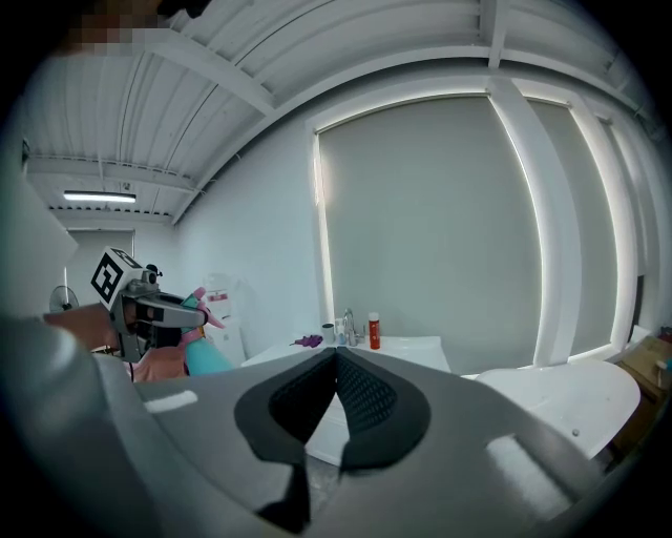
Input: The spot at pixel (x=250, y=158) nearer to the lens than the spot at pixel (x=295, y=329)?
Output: no
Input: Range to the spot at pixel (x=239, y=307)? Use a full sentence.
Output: The camera is separated from the spot at pixel (x=239, y=307) by 150.7 cm.
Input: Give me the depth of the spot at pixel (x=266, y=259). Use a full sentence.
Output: Seen from the camera, the spot at pixel (x=266, y=259) lies at a depth of 128.0 cm.
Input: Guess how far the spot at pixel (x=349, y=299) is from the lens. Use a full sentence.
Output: Along the camera's viewing axis, the spot at pixel (x=349, y=299) is 113.5 cm out.
